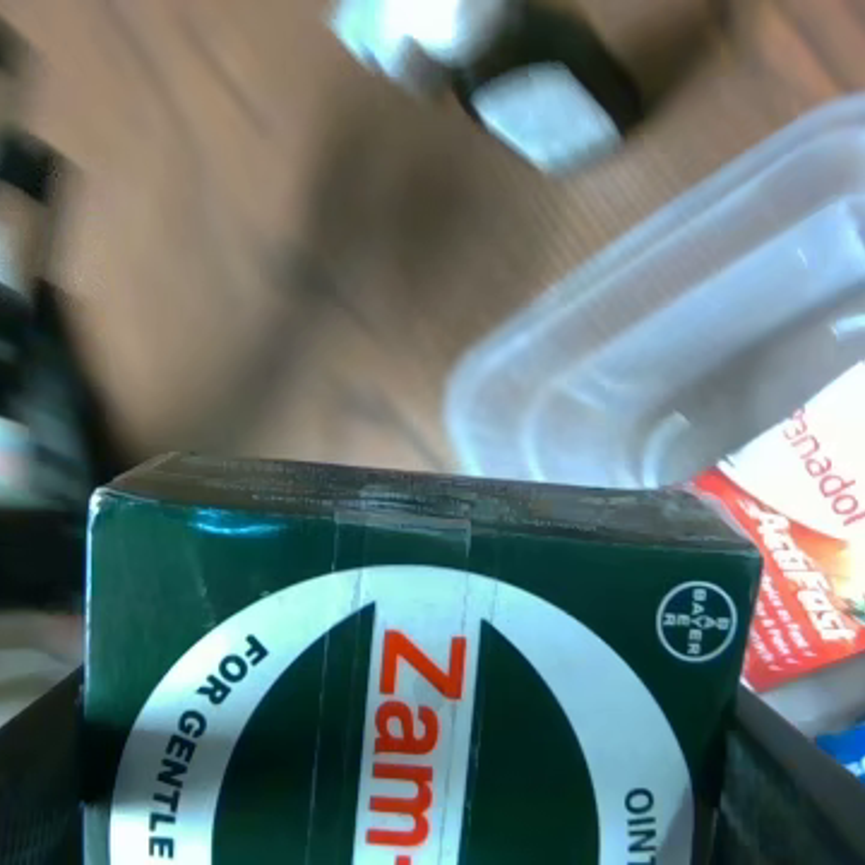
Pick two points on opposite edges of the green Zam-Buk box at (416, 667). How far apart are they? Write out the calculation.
Actual span ≈ 6.1 cm
Edges: (88, 658), (737, 677)
Span in pixels = √((737 - 88)² + (677 - 658)²) = 649 px
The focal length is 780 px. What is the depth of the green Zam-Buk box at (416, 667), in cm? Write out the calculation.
Depth = focal length × actual span / span in pixels = 780 × 6.1 / 649 = 7.3 cm
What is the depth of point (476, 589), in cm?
7.2
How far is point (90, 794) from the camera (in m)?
0.077
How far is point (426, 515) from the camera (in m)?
0.076
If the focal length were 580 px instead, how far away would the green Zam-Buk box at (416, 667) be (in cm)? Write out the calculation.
Depth = focal length × actual span / span in pixels = 580 × 6.1 / 649 = 5.5 cm
